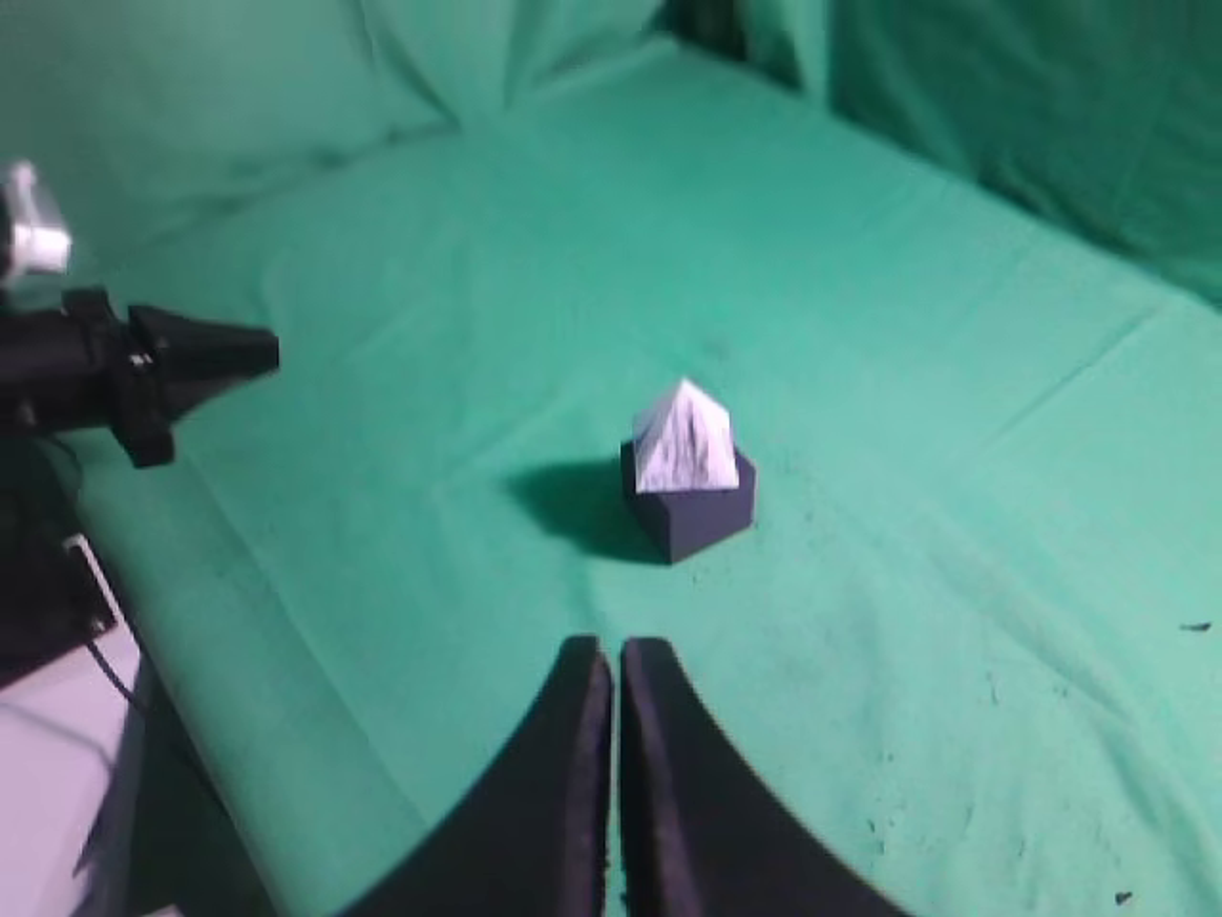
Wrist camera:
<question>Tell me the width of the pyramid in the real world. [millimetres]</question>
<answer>56</answer>
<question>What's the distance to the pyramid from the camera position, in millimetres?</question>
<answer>537</answer>
